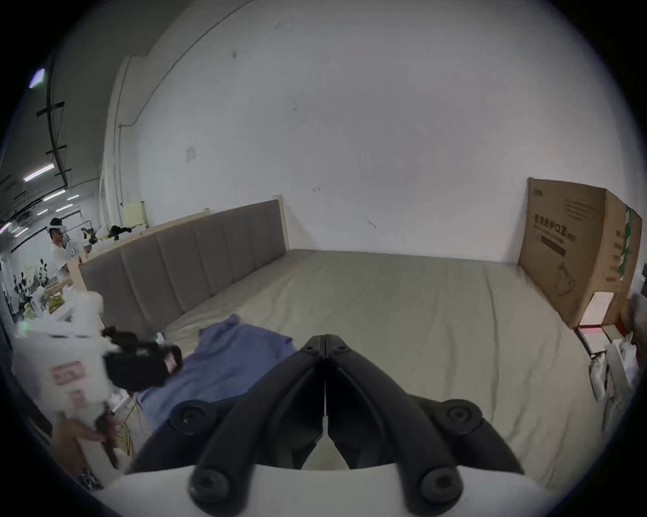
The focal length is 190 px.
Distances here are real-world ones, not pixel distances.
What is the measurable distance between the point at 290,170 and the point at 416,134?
771 millimetres

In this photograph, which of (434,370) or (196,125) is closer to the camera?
(434,370)

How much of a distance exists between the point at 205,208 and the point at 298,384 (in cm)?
198.3

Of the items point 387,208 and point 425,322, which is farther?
point 387,208

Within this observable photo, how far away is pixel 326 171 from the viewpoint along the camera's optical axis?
103.5 centimetres

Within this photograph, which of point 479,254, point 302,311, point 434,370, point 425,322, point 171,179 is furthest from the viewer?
point 171,179

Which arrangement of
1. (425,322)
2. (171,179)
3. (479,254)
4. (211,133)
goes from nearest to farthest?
(425,322)
(479,254)
(211,133)
(171,179)

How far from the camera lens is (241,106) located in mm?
1064

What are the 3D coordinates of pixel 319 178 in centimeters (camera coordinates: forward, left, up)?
(106.8, 2.2, 47.2)

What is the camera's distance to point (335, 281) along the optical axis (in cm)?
80.8

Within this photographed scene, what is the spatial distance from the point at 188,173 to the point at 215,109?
0.747 m

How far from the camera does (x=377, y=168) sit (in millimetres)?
912

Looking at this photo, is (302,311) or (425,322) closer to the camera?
(425,322)

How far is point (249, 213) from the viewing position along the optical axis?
95.6 centimetres

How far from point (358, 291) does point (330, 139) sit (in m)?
0.843

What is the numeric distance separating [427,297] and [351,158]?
0.795 metres

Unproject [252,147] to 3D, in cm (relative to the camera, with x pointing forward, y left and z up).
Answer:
(116.3, 50.9, 80.1)

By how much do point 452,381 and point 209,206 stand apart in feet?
6.635

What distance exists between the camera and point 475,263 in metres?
0.805

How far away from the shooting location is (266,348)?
18.52 inches

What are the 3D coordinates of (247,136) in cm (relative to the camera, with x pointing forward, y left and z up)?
(114.2, 55.3, 89.7)

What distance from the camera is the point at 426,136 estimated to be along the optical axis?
74.0 centimetres

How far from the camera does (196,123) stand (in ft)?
4.229
